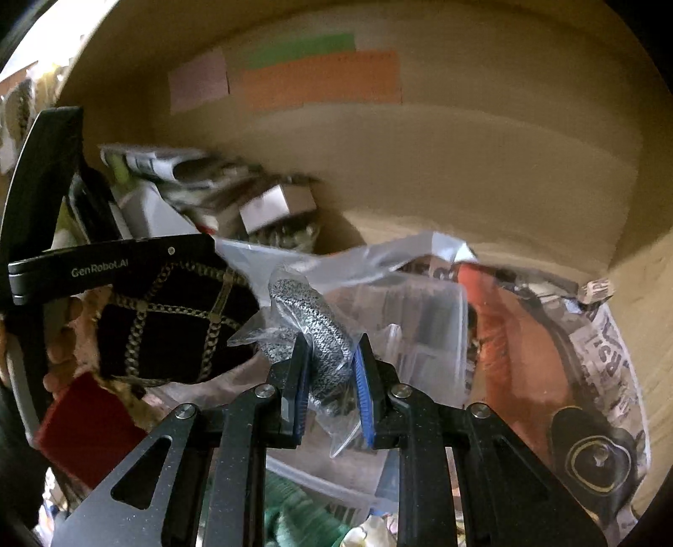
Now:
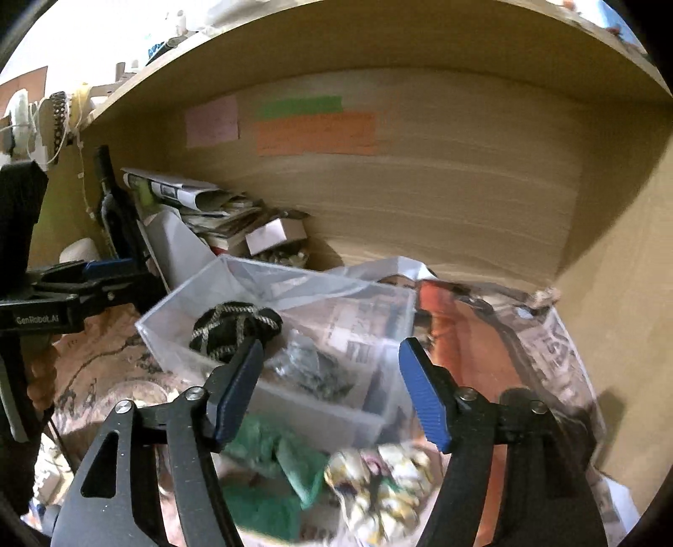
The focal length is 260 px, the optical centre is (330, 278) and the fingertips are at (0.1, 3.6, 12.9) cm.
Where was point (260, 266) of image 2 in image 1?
[257, 250]
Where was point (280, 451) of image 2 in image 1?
[280, 529]
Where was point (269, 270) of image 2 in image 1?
[268, 254]
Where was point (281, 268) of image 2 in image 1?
[281, 252]
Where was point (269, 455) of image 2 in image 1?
[266, 533]
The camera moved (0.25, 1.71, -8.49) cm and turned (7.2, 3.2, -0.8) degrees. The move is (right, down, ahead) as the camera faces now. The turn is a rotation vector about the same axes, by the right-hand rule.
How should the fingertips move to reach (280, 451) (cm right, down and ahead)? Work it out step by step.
Match in image 1: (280, 529)
Lens distortion: too large to triangulate
Depth by eye ≈ 15.1 cm
Right of the camera ≈ -3.5 cm
Down from the camera ≈ 12.3 cm
From the fingertips = (right, down, depth) − fingertips = (-3.5, 12.3, 15.1) − (0.1, 3.6, 12.9) = (-3.6, 8.7, 2.2) cm
Between the fingers? no
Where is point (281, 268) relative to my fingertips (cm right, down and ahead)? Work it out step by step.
Match in image 1: (281, 252)
Lens distortion: small
Without the rotation = (281, 252) rotated by (-7.2, -3.2, 0.8) degrees = (266, 284)
Disparity in y = 284 − 268 = 16 px
Pixels from centre = 284 − 278 = 6 px
Depth = (focal length × move down − pixels from centre × move ahead) / disparity = (260 × 1.71 − 6 × (-8.49)) / 16 = (444.6 − (-50.94)) / 16 = 495.54 / 16 = 31.0 cm
Right of the camera ≈ -6.0 cm
Down from the camera ≈ -1.2 cm
From the fingertips = (right, down, depth) − fingertips = (-6.0, -1.2, 31.0) − (0.1, 3.6, 12.9) = (-6.1, -4.8, 18.1) cm
Between the fingers? no
